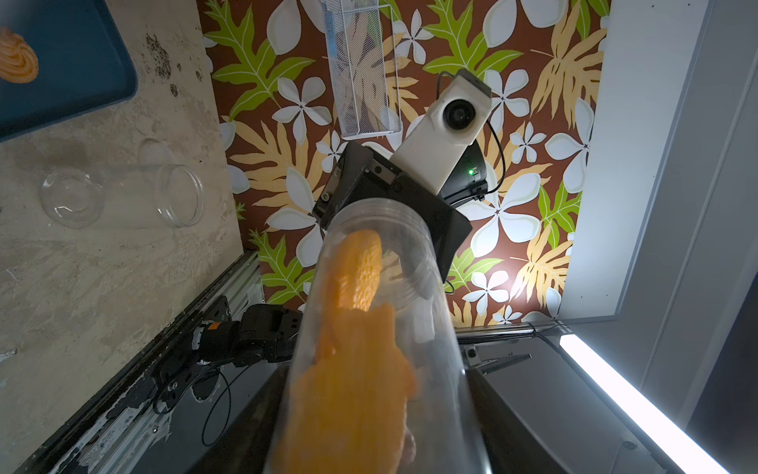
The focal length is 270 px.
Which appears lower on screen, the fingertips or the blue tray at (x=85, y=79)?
The fingertips
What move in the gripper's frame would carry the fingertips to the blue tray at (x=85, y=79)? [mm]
left by 326, up by 99, forward by 275
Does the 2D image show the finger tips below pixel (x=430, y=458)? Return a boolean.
False
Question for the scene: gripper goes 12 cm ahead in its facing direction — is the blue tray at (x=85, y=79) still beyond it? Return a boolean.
True
